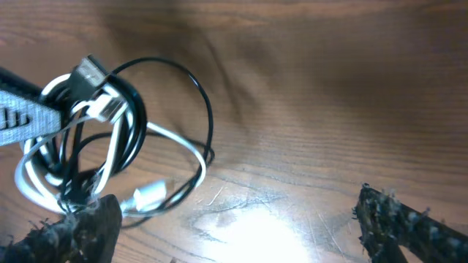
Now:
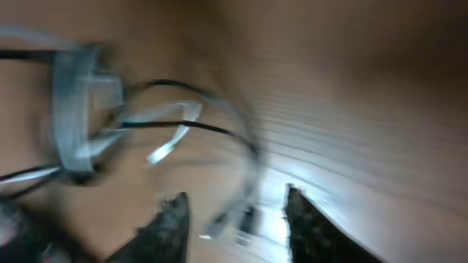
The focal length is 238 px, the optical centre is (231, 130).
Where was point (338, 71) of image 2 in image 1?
[266, 108]
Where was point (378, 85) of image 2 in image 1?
[290, 116]
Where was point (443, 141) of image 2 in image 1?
[329, 148]
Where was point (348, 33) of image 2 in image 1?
[270, 85]
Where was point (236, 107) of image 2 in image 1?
[198, 135]
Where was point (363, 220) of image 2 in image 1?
[291, 211]
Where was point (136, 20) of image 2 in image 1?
[120, 73]
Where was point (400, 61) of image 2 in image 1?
[300, 102]
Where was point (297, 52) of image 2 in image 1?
[240, 96]
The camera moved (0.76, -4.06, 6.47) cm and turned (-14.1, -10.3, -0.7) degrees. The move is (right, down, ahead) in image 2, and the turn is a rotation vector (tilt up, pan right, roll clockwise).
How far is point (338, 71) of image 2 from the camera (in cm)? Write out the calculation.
In image 1: (266, 108)
Lens distortion: small
With the camera's turn undone = (266, 108) rotated by (14.1, 10.3, 0.7) degrees = (316, 44)
Parallax in y = 44 - 71 = -27 px
Pixels from centre = 44 - 130 = -86 px
Depth = (focal length · move down - pixels from centre · move ahead) / parallax = (238 · (-4.06) - (-86) · 6.47) / (-27) = (-966.28 - (-556.42)) / (-27) = -409.86 / (-27) = 15.2 cm
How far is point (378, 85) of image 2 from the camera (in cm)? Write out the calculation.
In image 1: (290, 116)
Lens distortion: small
With the camera's turn undone = (290, 116) rotated by (14.1, 10.3, 0.7) degrees = (343, 53)
Parallax in x = 343 - 378 = -35 px
Pixels from centre = 343 - 231 = 112 px
Depth = (focal length · move right - pixels from centre · move ahead) / parallax = (238 · 0.76 - 112 · 6.47) / (-35) = (180.88 - 724.64) / (-35) = -543.76 / (-35) = 15.5 cm
